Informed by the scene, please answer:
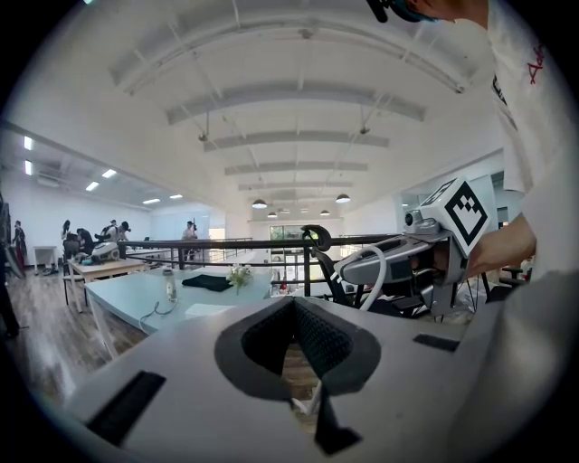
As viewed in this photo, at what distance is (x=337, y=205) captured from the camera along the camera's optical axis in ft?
23.167

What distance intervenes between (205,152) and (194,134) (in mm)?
835

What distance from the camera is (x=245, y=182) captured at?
5.757m

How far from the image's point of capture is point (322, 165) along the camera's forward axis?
4.770 meters

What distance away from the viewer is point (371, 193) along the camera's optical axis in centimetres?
488.5

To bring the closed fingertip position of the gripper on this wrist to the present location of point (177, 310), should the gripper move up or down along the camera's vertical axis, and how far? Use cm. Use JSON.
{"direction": "down", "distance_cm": 29.6}

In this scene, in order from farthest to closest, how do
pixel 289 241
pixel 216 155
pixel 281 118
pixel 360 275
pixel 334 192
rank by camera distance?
pixel 334 192 → pixel 216 155 → pixel 281 118 → pixel 289 241 → pixel 360 275

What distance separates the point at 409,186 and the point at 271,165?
4596 millimetres

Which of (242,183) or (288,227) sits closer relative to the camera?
(242,183)

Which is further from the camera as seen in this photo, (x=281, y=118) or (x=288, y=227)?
(x=288, y=227)

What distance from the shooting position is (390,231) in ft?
13.051

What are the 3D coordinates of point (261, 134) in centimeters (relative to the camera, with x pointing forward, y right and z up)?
(325.3, -80.0, 258.5)

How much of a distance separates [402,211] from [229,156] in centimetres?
600.1

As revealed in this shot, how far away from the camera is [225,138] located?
3212mm

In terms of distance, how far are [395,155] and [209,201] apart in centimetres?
621.2

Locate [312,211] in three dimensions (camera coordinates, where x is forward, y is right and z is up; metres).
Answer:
(7.056, 1.125, 0.912)

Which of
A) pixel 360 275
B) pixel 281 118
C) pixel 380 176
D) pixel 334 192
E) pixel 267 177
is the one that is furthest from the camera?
pixel 334 192

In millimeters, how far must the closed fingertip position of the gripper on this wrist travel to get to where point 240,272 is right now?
862

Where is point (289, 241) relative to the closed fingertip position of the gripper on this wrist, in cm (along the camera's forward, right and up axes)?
(117.8, -2.8, -7.5)

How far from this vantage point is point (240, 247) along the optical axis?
1291 millimetres

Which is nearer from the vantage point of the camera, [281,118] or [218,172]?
[281,118]

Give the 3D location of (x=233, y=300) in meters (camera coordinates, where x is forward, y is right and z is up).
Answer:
(0.591, -0.280, -0.354)

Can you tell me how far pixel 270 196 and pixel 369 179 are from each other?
15.015 ft

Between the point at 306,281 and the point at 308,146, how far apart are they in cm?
395.0

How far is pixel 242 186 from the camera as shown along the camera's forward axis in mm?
5998

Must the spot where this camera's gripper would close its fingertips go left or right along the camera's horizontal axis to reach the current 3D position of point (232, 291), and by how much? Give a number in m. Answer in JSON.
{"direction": "left", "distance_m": 0.337}

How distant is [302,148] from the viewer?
3.917 m
